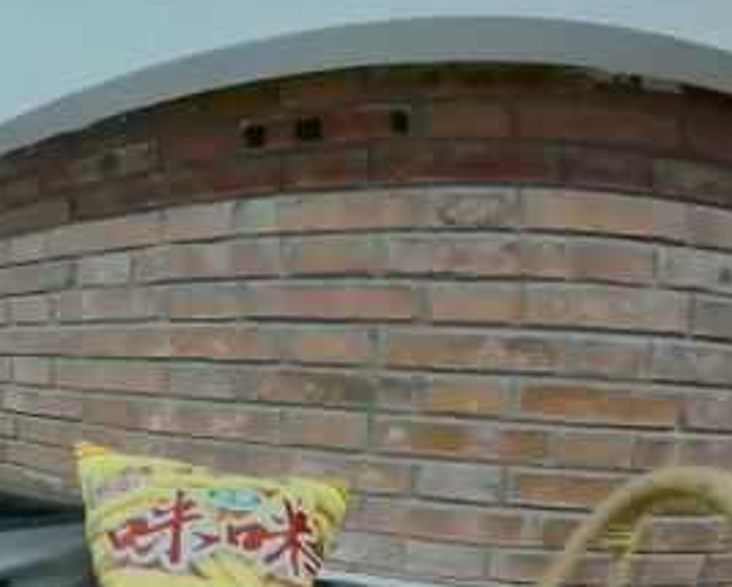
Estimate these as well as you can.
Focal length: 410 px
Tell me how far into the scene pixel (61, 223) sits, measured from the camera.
About 583mm
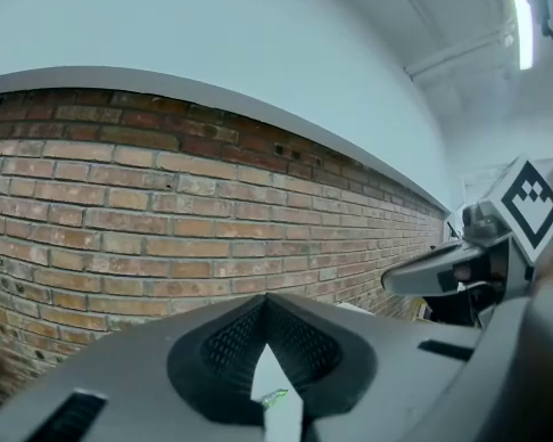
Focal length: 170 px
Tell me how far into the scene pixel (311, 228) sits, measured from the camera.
About 666mm
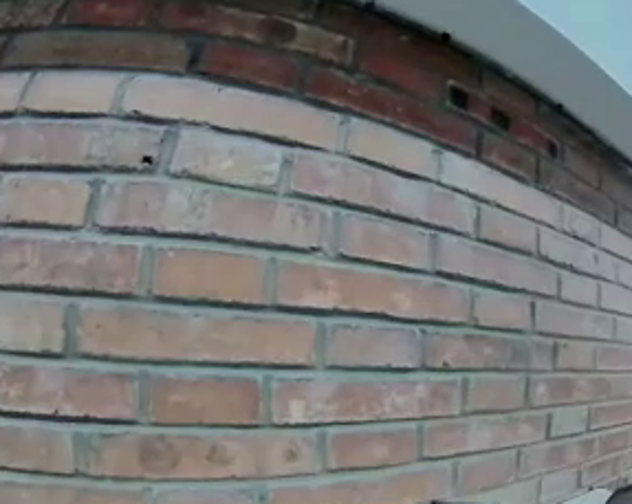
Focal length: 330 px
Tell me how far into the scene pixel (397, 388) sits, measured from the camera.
About 347mm
